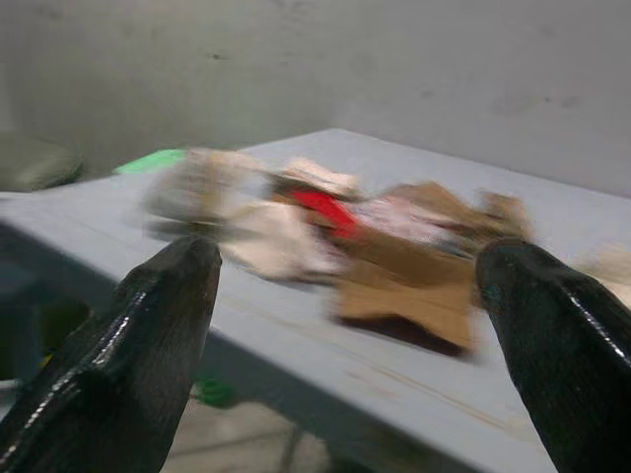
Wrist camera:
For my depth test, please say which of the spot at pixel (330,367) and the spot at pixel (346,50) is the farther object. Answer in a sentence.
I think the spot at pixel (346,50).

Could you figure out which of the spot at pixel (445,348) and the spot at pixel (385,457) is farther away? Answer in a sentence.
The spot at pixel (445,348) is further.

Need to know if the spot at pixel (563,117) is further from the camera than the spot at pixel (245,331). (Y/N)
Y

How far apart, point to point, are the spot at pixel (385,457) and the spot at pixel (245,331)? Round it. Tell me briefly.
approx 0.11 metres

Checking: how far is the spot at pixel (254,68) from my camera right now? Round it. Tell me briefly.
Looks like 0.99 metres.

